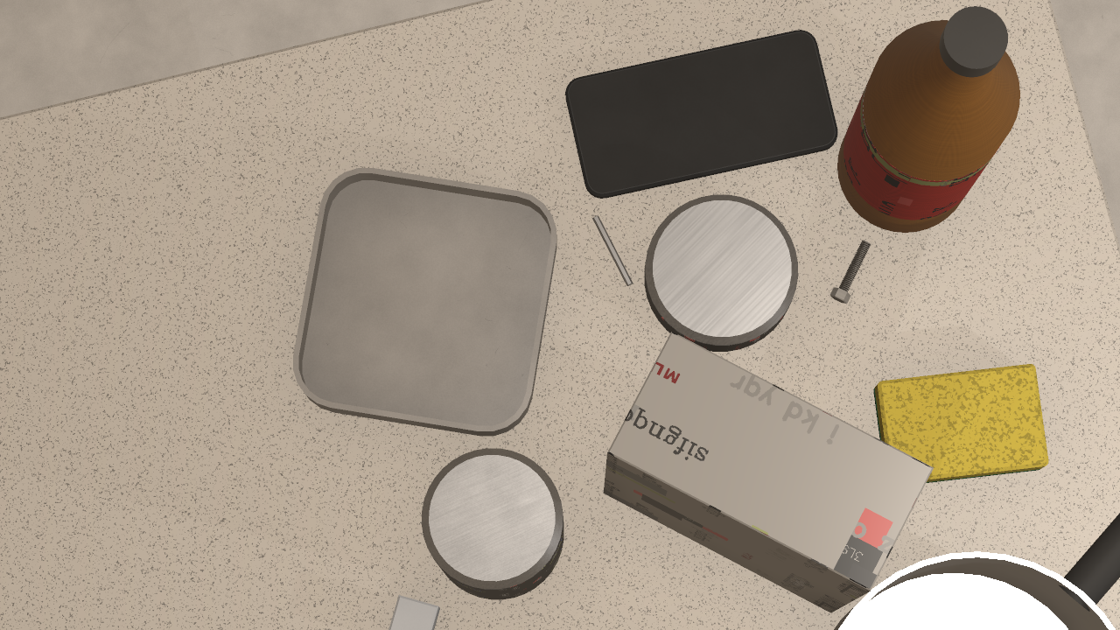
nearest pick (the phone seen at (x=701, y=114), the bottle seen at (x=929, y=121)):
the bottle
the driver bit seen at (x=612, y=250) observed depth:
5 feet
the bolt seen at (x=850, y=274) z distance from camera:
5 feet
